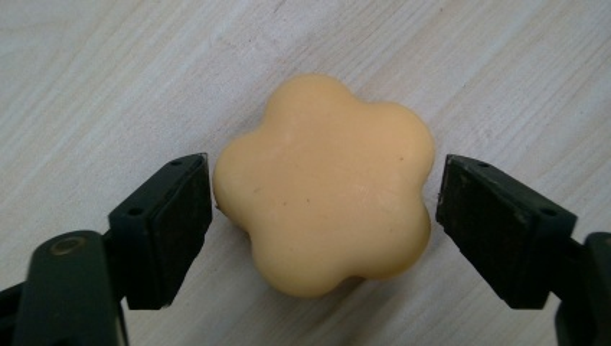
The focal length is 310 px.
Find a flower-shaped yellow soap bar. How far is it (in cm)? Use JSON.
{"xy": [319, 179], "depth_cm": 8.3}
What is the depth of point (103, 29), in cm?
12.0
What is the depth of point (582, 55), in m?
0.12
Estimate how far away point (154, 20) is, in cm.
12.0
